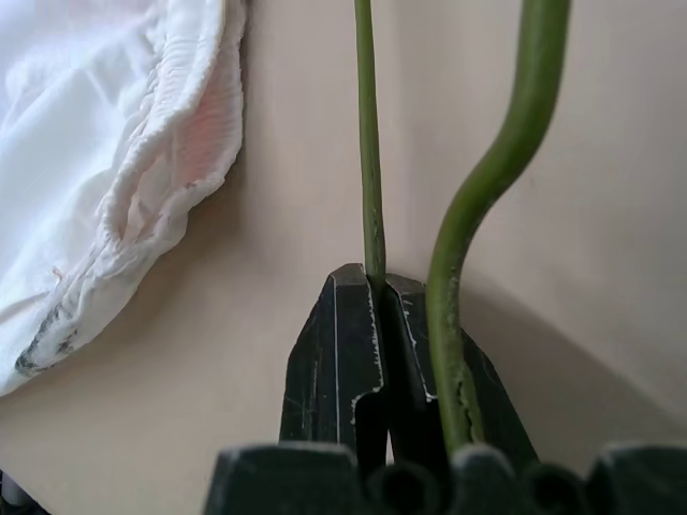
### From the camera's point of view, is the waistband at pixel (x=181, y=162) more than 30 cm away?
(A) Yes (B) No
B

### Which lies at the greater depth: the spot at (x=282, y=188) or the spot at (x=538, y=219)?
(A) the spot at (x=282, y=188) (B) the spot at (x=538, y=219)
A

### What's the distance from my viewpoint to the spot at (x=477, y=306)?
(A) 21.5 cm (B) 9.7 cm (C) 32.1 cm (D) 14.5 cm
B

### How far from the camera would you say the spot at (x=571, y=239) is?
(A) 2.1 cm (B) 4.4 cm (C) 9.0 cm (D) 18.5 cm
C

